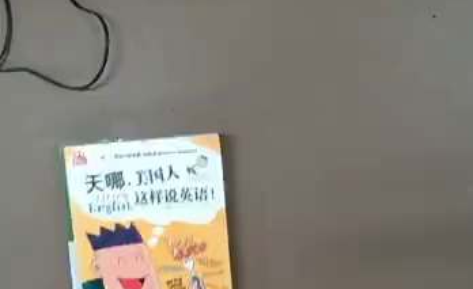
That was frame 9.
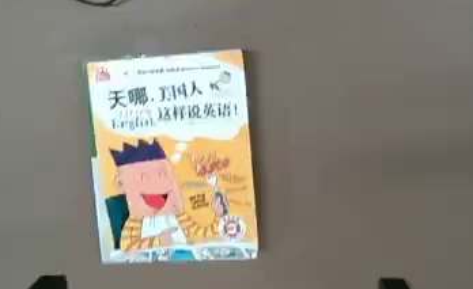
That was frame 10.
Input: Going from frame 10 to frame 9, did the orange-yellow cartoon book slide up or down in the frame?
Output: Down.
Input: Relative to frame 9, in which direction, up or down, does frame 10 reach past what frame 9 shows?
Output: Down.
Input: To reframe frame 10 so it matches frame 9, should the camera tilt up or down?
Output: Up.
